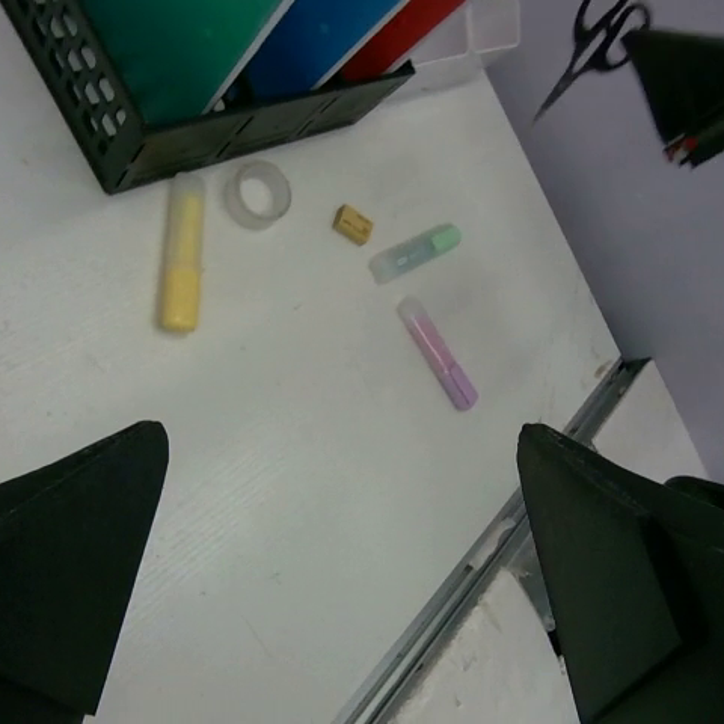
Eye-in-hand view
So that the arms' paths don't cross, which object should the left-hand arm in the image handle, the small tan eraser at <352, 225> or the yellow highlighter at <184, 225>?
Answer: the yellow highlighter
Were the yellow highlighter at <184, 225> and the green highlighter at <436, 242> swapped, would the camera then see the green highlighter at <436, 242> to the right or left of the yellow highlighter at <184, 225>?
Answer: left
